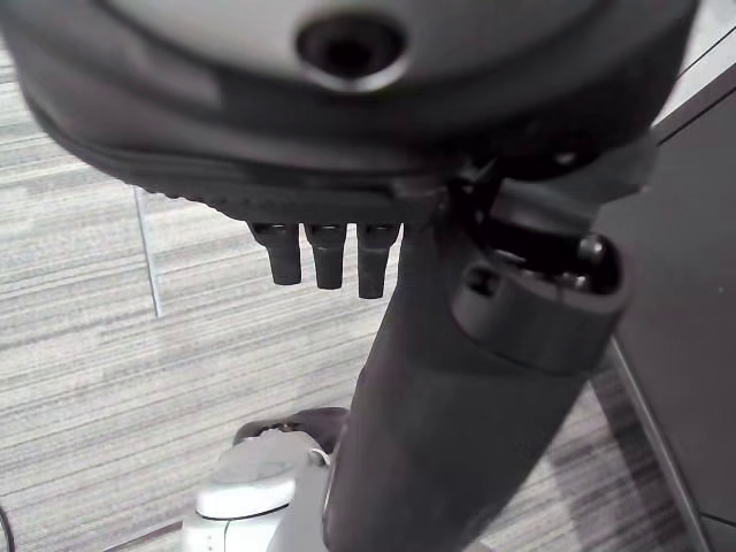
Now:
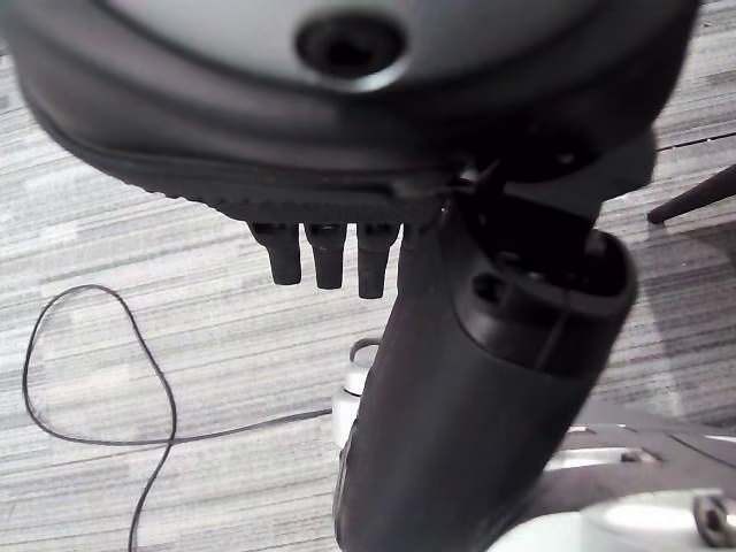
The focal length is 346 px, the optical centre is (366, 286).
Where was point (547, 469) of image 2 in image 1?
out of view
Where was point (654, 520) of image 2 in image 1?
out of view
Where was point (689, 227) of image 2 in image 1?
out of view
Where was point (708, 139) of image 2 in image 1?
out of view
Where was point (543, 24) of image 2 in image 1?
on the gripper
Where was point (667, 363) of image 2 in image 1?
out of view
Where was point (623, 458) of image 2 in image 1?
out of view
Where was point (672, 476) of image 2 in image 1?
out of view
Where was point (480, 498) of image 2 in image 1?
out of view
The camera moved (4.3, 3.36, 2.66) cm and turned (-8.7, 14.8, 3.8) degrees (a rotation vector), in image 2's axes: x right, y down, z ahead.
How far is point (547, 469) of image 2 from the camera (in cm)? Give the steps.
Same point in image 1: out of view, so can't triangulate
Depth by eye: about 60.0 cm
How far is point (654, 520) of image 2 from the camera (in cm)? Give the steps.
Same point in image 1: out of view, so can't triangulate
Depth by eye: about 60.0 cm
